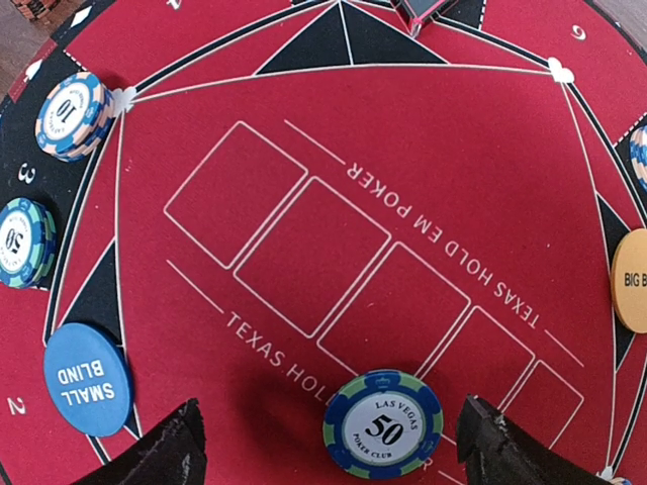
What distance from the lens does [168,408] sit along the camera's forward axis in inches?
4.27

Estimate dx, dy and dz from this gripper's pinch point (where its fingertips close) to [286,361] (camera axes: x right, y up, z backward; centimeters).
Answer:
(-1.6, 1.3, -1.9)

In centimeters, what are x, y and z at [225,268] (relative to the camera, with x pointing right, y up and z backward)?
(-3.6, -1.0, -11.6)

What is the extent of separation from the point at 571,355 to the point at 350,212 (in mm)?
108

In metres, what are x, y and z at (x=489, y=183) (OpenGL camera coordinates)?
(0.062, 0.021, -0.120)

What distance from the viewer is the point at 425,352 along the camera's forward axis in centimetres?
11.2

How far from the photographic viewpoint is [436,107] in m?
0.124

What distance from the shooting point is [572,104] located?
126 millimetres

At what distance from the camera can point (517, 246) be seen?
117 millimetres

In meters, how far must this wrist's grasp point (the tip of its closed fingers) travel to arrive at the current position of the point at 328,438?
0.012

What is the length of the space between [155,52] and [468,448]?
7.83 inches

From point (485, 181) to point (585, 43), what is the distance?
0.399 ft

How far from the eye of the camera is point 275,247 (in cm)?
11.7

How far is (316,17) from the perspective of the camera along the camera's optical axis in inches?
5.15

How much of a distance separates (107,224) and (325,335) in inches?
3.76

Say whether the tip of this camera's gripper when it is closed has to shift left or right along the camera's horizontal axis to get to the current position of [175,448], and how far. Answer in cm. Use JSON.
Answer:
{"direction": "left", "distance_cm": 4.1}

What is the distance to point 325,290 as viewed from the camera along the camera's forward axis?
11.5 cm

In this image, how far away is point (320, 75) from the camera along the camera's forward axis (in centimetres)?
12.6

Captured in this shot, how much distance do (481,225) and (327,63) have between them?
8.8 centimetres

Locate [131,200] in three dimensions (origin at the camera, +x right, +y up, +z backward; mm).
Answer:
(-77, 15, -119)

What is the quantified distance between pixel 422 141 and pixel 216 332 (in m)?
0.102

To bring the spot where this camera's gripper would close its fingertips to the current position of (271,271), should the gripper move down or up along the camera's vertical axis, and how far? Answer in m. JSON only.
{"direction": "up", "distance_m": 0.044}
